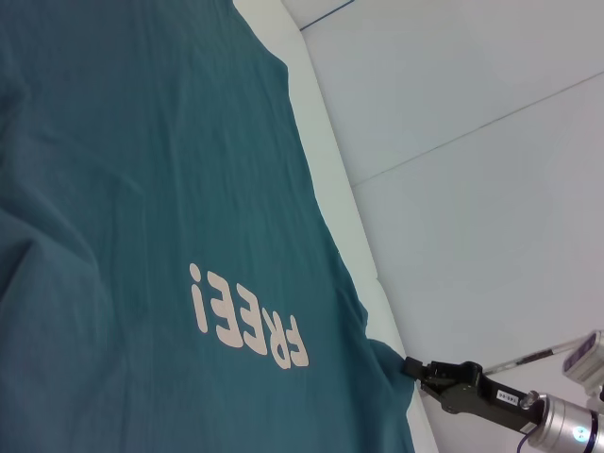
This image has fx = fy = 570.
(1) Could you estimate how far point 397,90 is from the camera?
[1] 75.5 in
[2] 22.8 in
[3] 41.5 in
Solution: [3] 41.5 in
(2) Could you estimate how far point 484,384 is from the camera?
[1] 45.2 in
[2] 11.3 in
[3] 22.6 in
[4] 90.4 in
Solution: [3] 22.6 in
(3) Could you estimate how far point 156,343 is from the camera?
[1] 6.4 in
[2] 12.2 in
Solution: [2] 12.2 in
(4) Could you estimate how far point 380,87 is from the camera?
[1] 42.3 in
[2] 28.0 in
Solution: [1] 42.3 in
(5) Could you estimate how far point 33,379 is from the camera?
[1] 5.4 in
[2] 11.3 in
[3] 7.8 in
[4] 3.7 in
Solution: [3] 7.8 in
(6) Could you estimate how far point 491,93 is from the camera?
[1] 77.9 in
[2] 38.3 in
[3] 158.2 in
[4] 18.8 in
Solution: [2] 38.3 in
